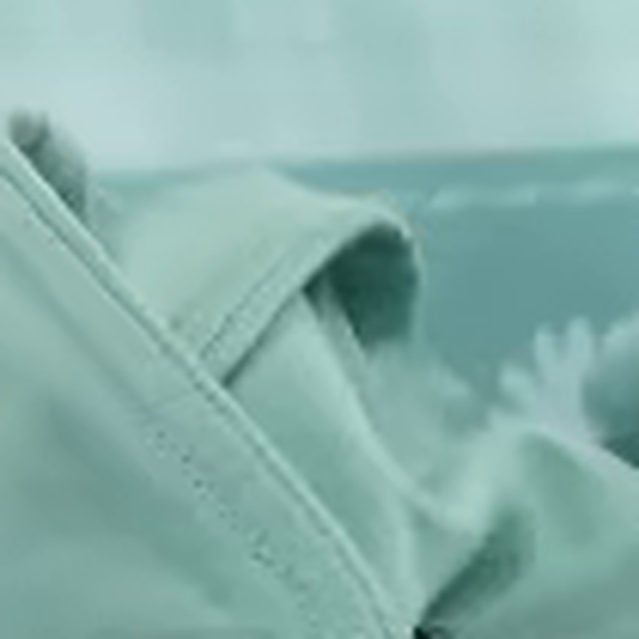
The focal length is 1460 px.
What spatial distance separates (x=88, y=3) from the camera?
21.16 inches

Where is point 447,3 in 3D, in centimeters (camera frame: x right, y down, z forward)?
(5.2, -12.8, 60.7)

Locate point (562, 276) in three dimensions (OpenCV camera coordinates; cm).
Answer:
(9.8, -1.7, 59.1)

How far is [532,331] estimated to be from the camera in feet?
1.892

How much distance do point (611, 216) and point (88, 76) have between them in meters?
0.223

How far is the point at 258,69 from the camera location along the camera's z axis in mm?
559

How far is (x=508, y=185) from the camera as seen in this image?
592mm

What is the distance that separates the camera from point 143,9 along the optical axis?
546 millimetres

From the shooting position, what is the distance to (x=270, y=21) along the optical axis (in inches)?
22.37

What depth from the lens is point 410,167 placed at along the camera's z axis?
57.5cm

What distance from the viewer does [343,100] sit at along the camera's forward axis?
22.47 inches

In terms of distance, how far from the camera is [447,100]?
0.592 meters

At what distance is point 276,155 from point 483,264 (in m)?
0.092

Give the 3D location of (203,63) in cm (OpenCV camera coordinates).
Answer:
(-4.2, -9.3, 54.9)

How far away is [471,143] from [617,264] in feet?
0.262
